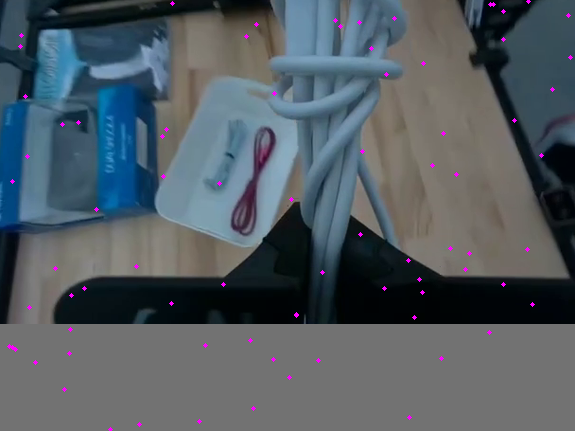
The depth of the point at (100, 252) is 41.5cm.
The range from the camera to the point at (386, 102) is 47.5cm.
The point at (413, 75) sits 49.0cm from the camera.
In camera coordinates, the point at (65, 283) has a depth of 40.2cm.
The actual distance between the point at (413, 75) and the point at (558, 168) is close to 24.5cm.
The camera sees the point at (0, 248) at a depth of 41.0cm.
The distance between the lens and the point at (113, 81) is 49.8cm.
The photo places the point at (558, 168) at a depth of 42.7cm.
